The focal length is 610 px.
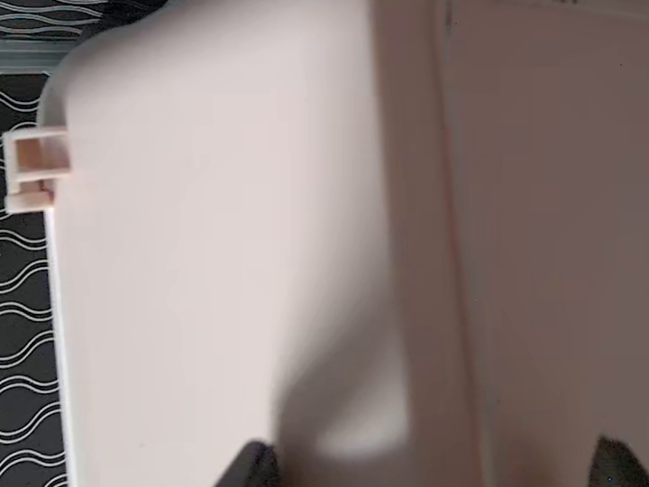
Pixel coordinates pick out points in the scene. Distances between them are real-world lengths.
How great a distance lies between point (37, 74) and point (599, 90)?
848mm

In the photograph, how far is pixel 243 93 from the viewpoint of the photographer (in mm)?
107

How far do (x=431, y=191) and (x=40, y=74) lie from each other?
86.0cm

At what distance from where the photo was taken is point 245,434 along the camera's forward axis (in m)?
0.115

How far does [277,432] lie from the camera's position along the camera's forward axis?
4.23 inches

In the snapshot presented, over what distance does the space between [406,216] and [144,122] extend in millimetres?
72

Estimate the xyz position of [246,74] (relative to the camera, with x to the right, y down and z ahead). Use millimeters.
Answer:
(-13, -27, 106)

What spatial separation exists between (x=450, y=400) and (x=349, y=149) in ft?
0.119

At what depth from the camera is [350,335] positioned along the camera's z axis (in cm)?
9.3

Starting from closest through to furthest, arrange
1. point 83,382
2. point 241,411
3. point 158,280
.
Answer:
point 241,411, point 158,280, point 83,382

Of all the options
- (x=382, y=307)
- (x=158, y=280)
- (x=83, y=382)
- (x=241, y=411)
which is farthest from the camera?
(x=83, y=382)

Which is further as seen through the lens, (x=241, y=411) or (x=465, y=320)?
(x=241, y=411)

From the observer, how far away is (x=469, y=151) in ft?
0.299

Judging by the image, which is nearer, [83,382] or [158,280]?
[158,280]

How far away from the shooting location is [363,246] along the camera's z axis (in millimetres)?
89

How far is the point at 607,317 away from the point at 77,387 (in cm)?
13.0

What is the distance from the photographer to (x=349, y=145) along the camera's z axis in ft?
0.291

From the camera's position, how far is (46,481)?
34.37 inches

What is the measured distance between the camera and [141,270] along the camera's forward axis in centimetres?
14.3

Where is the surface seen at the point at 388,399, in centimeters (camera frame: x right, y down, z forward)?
(1.0, 2.0, 8.9)

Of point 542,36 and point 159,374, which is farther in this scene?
point 159,374

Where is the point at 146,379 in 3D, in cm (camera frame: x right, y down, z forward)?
(-3.5, 2.5, 14.4)

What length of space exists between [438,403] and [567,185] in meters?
0.046
